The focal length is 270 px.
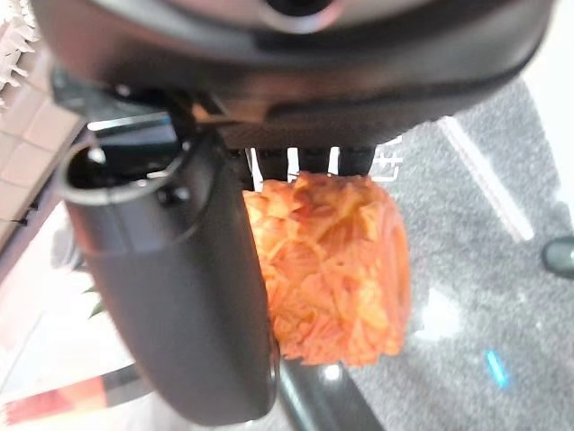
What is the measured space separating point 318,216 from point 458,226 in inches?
4.00

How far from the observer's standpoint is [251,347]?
6.0 cm

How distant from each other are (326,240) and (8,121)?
1.299 metres

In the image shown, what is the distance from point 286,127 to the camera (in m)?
0.061

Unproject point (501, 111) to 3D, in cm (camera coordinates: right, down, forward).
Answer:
(12.7, -6.2, 16.2)

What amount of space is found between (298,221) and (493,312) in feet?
0.387

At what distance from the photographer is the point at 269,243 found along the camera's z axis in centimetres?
9.6

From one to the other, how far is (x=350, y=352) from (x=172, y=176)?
0.266 feet

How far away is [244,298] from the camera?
0.181ft

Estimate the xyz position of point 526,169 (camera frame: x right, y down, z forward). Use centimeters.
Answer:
(12.9, -2.4, 14.6)

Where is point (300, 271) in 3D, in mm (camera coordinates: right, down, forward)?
(4, 19, 89)

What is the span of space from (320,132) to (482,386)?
15.3 centimetres

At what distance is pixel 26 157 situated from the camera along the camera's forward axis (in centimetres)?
98.3

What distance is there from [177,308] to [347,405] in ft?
0.492

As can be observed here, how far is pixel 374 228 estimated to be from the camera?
3.76 inches

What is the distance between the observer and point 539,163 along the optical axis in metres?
0.144

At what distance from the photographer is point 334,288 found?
88 millimetres

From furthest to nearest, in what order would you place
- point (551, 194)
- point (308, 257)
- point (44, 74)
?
point (44, 74) > point (551, 194) > point (308, 257)

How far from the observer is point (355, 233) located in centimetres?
9.5

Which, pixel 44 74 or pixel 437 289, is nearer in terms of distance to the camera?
pixel 437 289

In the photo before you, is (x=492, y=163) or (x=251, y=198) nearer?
(x=251, y=198)

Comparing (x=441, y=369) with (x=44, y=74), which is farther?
(x=44, y=74)

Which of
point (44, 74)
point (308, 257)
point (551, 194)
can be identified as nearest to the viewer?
point (308, 257)
